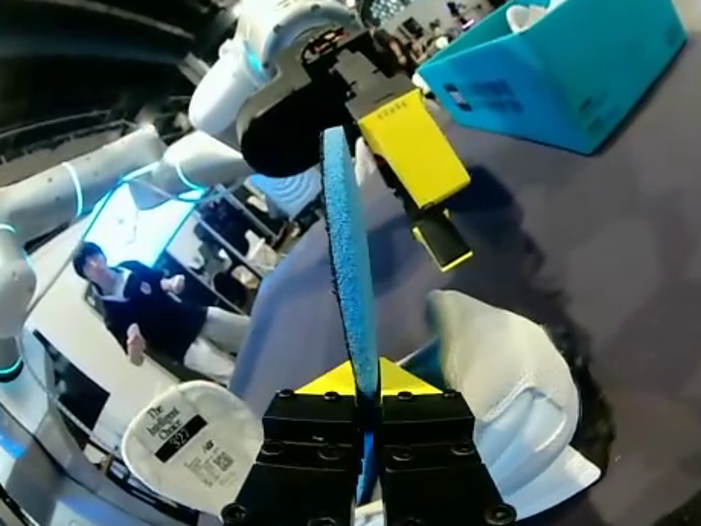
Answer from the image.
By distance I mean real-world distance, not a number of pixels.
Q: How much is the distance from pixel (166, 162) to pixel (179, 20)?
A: ~614.6 cm
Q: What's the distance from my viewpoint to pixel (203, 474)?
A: ~13.5 cm
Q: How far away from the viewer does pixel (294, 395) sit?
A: ~8.8 cm
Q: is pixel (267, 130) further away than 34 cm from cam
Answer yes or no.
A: no
